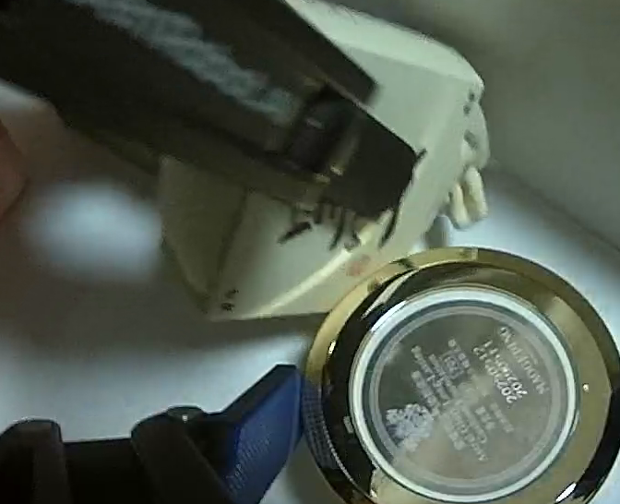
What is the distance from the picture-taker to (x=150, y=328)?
19.8cm

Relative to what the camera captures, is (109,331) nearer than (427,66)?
No

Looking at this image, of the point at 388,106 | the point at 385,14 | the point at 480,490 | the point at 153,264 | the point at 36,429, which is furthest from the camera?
the point at 153,264

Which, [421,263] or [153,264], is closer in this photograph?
[421,263]

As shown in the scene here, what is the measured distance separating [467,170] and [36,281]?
131 mm

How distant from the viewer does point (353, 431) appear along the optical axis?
0.407ft

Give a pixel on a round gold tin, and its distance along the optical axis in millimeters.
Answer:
[465,396], 123 millimeters

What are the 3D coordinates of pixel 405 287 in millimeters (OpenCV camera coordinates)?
(18, 7, 133)

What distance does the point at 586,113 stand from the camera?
0.163 meters

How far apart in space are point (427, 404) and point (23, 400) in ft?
0.423

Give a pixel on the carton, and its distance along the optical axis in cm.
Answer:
(331, 244), 14.8 cm

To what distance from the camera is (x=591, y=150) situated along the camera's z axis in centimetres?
17.3

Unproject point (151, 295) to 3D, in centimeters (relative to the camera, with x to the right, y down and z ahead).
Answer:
(-4.7, 1.3, 20.0)

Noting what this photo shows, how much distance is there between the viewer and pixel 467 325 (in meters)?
0.128

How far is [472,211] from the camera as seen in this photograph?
18.6cm

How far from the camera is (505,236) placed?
0.677 ft

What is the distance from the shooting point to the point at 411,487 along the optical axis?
0.119m

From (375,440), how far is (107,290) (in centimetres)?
10.8

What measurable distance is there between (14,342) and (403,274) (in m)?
0.128
